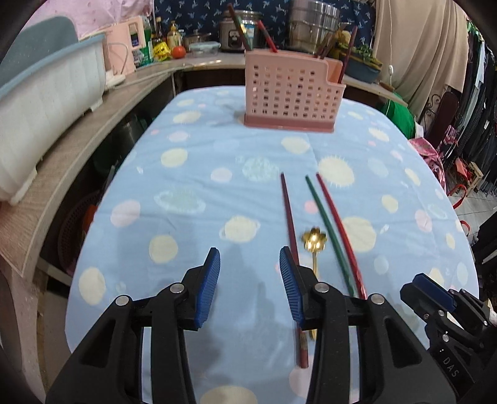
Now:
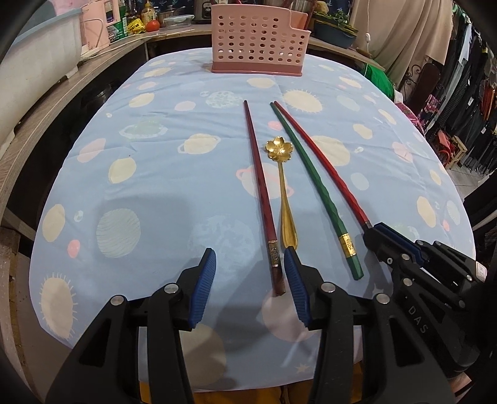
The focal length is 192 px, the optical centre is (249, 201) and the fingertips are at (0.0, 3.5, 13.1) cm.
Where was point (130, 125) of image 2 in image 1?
[165, 191]
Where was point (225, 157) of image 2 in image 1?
[264, 247]
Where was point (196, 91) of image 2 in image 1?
[231, 155]
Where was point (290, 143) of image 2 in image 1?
[325, 232]
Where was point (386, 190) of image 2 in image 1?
[403, 270]
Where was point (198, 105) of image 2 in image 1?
[235, 176]
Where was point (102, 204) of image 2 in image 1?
[145, 281]
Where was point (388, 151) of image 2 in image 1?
[411, 224]
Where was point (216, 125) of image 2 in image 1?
[254, 205]
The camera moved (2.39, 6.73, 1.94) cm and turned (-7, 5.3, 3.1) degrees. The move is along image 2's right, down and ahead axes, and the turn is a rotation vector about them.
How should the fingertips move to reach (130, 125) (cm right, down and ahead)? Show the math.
Match in image 1: (165, 191)
Lens distortion: too large to triangulate
Depth: about 20.6 cm
Right of the camera: about -15.9 cm
Down from the camera: about -10.2 cm
Offset = (right, down, depth) - fingertips = (-15.9, -10.2, 20.6) - (0.0, 3.5, 13.1) = (-15.9, -13.7, 7.5) cm
Would closing now pinch that exact spot? no
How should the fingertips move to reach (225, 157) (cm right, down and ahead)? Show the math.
Match in image 1: (264, 247)
Lens distortion: small
With the camera's turn undone = (264, 247) rotated by (7, -5.3, -3.1) degrees = (248, 222)
Shift in y = 222 - 157 = 65 px
Pixels from centre = 222 - 201 = 21 px
Depth = (focal length * move down - pixels from centre * move ahead) / shift = (192 * 6.73 - 21 * 1.94) / 65 = (1292.16 - 40.74) / 65 = 1251.42 / 65 = 19.3 cm
Right of the camera = (x - centre x) * depth / focal length = (225 - 249) * 19.3 / 192 = -2.4 cm
Down from the camera = (y - centre y) * depth / focal length = (157 - 201) * 19.3 / 192 = -4.4 cm
Offset = (right, down, depth) - fingertips = (-2.4, -4.4, 19.3) - (0.0, 3.5, 13.1) = (-2.4, -7.9, 6.2) cm
Would closing now pinch that exact spot? no
